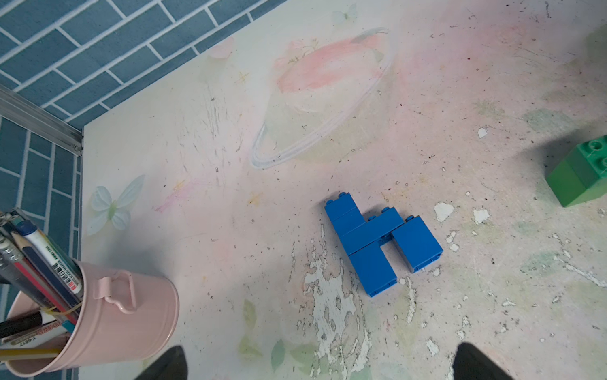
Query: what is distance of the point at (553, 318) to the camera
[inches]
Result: The depth is 8.7 inches.
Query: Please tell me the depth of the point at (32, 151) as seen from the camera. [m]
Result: The camera is 0.520 meters from the point at (32, 151).
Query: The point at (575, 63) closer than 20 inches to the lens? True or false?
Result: True
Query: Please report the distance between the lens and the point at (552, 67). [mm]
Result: Maybe 297 millimeters.
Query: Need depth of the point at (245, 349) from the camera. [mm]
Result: Its depth is about 299 millimeters.
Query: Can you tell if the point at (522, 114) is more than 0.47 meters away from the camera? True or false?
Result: False
